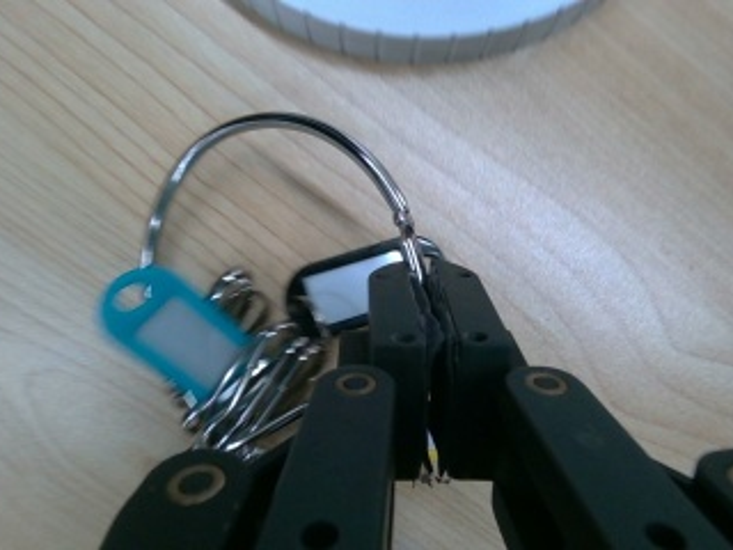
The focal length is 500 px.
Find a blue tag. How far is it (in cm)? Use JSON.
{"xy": [172, 328], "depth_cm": 12.8}
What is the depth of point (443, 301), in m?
0.10
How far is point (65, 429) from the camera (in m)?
0.14
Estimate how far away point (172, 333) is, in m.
0.13
